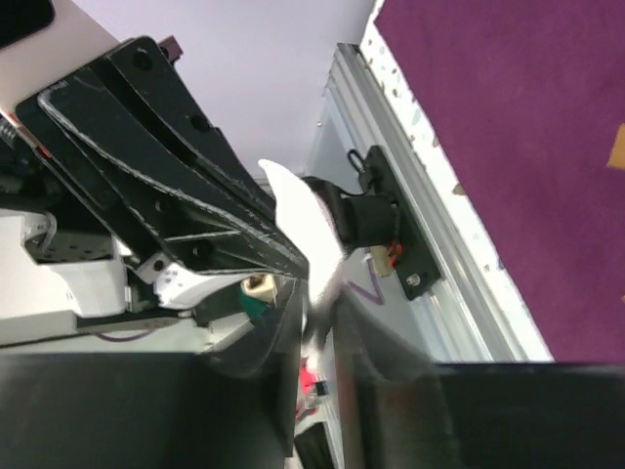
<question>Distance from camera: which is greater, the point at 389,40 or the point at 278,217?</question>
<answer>point at 389,40</answer>
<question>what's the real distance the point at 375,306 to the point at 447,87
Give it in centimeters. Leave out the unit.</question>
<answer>31.2</answer>
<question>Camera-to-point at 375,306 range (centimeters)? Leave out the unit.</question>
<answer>55.7</answer>
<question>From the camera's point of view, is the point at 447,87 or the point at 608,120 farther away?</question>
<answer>point at 447,87</answer>
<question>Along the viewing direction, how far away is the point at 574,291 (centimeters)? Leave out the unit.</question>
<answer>26.3</answer>
